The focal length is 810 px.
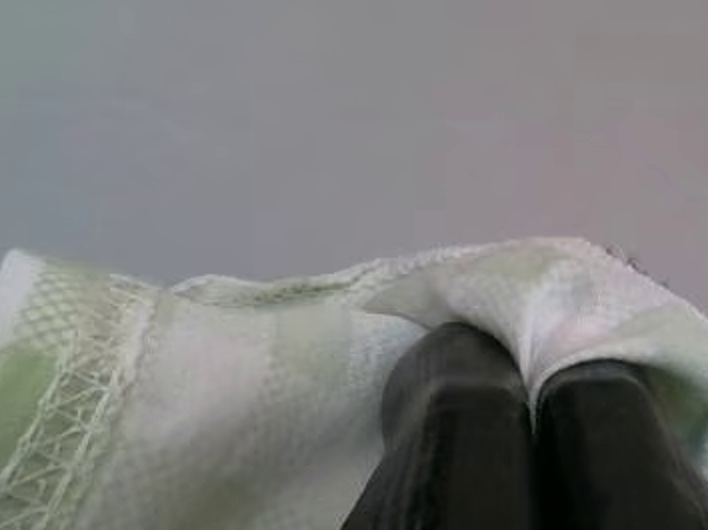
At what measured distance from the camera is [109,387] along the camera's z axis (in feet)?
0.274

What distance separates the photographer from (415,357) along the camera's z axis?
84mm

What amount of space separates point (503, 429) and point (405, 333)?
0.027 m

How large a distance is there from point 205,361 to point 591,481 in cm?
4.6

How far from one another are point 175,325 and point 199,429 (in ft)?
0.041

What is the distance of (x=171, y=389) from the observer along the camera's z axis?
8.8cm

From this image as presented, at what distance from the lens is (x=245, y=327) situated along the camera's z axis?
0.096 meters

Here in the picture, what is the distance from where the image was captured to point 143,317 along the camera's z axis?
9.2 cm

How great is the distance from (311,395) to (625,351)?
3.5 centimetres

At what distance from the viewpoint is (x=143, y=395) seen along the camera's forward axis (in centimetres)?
8.5

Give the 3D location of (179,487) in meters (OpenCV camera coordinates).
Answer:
(-0.018, 0.023, 0.086)

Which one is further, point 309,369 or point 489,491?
point 309,369

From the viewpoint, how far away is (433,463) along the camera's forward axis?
0.213 ft

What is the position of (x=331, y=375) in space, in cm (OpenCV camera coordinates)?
(-0.3, 1.3, 9.3)

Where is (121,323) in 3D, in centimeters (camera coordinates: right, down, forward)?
(-2.5, 0.6, 8.9)

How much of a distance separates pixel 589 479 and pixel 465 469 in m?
0.010

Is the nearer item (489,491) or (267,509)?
(489,491)

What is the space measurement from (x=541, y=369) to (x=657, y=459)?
0.016 metres

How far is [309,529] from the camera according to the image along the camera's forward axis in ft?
0.305

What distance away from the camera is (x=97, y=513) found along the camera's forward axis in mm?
81
